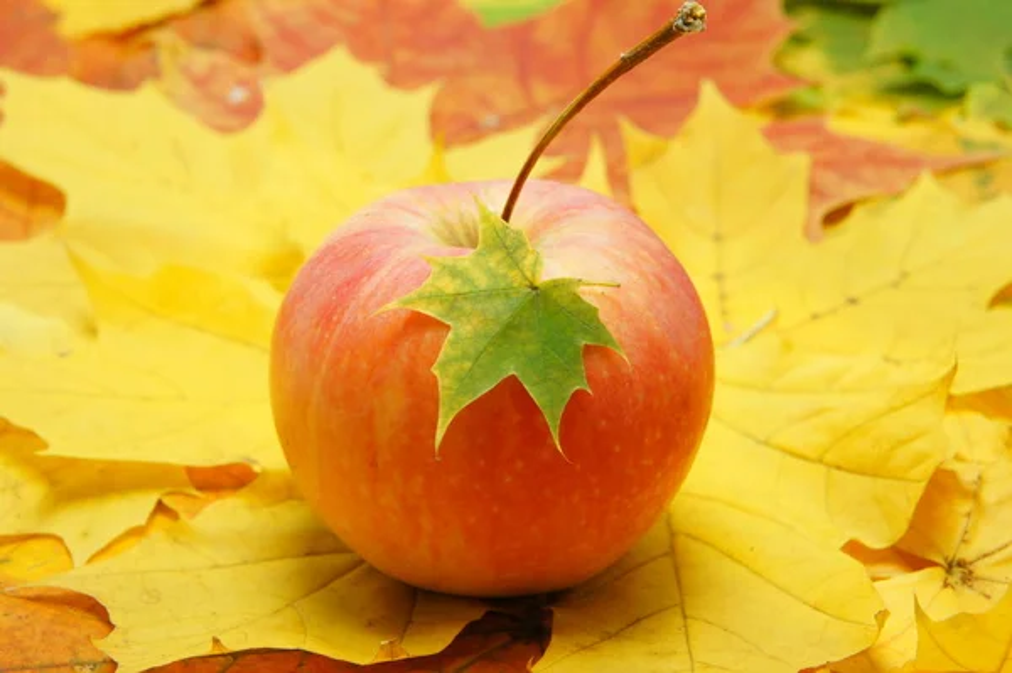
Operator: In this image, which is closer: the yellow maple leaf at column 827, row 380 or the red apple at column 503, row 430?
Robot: the red apple
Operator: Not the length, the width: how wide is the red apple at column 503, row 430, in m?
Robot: 0.073 meters
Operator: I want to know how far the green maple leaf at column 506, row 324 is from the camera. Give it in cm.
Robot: 29.8 centimeters
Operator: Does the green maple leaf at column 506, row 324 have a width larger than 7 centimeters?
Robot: nope
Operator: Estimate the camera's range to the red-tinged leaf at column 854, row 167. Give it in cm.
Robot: 46.8 centimeters
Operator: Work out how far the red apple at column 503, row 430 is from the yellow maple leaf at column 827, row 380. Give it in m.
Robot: 0.083 meters
